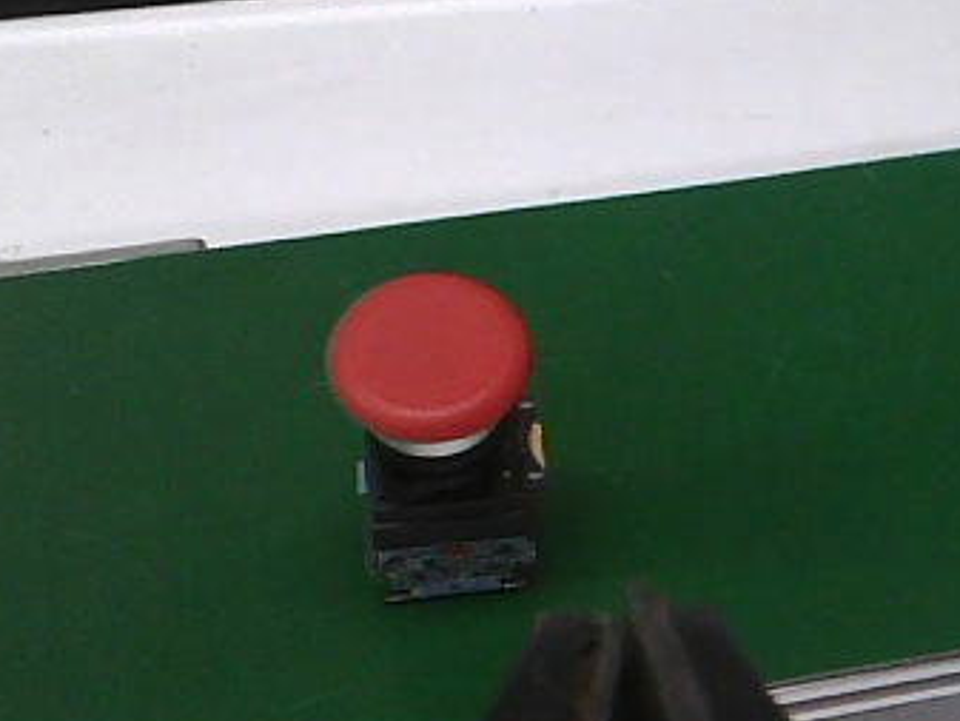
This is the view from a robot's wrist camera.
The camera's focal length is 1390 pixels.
- need width of the red button at pixel x=431, y=363
- 37 mm
- What's the spatial distance between the red button at pixel x=431, y=363 and the white counter at pixel x=554, y=78?
- 272 mm
